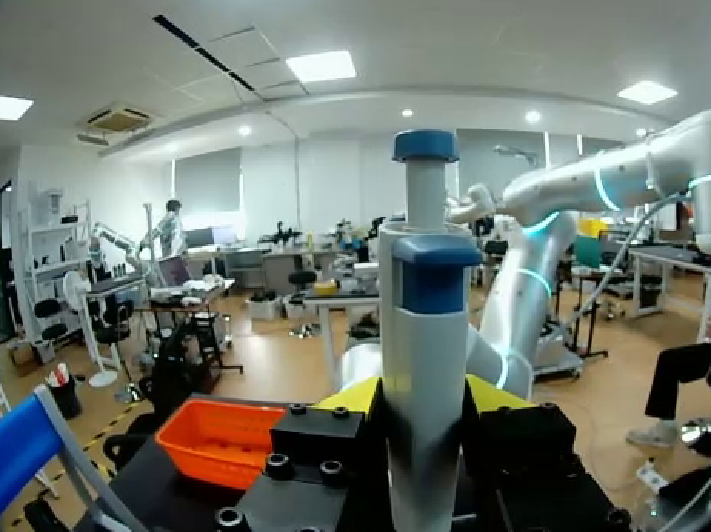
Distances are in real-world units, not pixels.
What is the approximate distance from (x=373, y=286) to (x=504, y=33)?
2.23 metres

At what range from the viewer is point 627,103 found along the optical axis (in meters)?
2.74

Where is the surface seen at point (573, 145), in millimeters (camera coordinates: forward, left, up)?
(4536, -3750, 2170)

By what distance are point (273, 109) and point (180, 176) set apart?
2.80 metres

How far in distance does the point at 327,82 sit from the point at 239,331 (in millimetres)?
2863

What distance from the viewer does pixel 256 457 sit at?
53.5cm

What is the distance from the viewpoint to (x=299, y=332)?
10.828 ft

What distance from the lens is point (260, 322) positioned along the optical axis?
3.74m

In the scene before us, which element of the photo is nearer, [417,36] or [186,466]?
[186,466]

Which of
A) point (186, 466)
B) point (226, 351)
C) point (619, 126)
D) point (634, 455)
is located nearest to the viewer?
point (186, 466)

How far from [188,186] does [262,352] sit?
12.757 feet

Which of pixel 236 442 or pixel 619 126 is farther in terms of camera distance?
pixel 619 126

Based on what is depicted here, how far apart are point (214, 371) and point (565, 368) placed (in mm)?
2686

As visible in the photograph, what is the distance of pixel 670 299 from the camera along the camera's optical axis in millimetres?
2466

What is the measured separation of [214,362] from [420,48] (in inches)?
128.29

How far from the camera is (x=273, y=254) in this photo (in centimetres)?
413.1

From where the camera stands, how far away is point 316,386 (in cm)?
222.0

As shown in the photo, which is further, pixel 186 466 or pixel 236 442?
pixel 236 442

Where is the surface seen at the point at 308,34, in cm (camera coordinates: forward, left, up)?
(210.2, 46.7, 180.4)

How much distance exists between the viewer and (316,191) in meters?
4.94

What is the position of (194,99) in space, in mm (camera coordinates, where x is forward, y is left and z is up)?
(3051, 1928, 1829)

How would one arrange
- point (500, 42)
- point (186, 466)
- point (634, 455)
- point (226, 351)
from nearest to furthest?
1. point (186, 466)
2. point (634, 455)
3. point (500, 42)
4. point (226, 351)

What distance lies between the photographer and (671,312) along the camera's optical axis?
7.730 ft
